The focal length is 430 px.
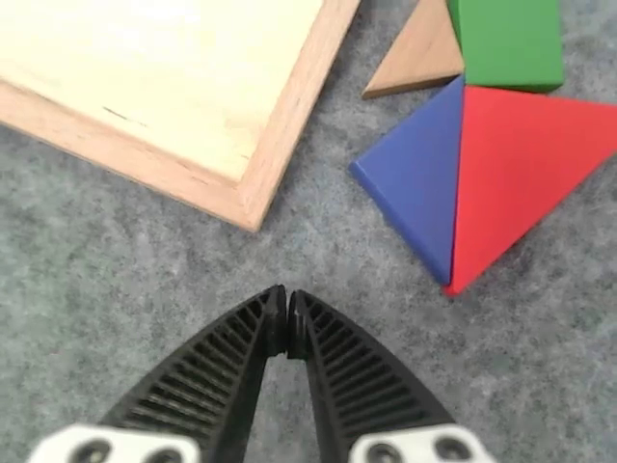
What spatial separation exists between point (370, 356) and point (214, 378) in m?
0.03

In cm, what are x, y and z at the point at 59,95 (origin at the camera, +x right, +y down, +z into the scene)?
(-8.0, -4.2, 13.4)

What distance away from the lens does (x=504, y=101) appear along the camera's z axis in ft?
0.47

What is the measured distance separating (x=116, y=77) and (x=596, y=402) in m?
0.19

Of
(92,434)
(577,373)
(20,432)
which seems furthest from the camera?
(577,373)

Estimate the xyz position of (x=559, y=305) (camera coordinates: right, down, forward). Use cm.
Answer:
(8.1, 2.5, 14.7)

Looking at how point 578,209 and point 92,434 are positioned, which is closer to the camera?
point 92,434

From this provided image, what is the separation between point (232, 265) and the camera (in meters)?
0.14

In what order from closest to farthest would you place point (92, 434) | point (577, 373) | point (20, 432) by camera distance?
point (92, 434), point (20, 432), point (577, 373)

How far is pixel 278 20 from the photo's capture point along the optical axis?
14.5 cm

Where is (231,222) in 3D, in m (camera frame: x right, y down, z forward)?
(-0.026, -0.003, 0.131)

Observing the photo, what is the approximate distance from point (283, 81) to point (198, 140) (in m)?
0.03

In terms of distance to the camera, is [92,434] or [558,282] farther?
[558,282]

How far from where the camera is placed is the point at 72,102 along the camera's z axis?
0.440ft

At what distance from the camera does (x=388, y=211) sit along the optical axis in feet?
0.45

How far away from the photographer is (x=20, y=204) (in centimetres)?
13.1

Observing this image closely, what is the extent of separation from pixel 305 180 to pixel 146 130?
2.05 inches

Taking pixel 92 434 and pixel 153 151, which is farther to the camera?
pixel 153 151

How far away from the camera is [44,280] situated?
13.0 centimetres

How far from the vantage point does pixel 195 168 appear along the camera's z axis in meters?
0.14

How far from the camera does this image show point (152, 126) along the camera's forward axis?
137mm

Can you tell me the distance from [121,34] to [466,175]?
0.12 meters
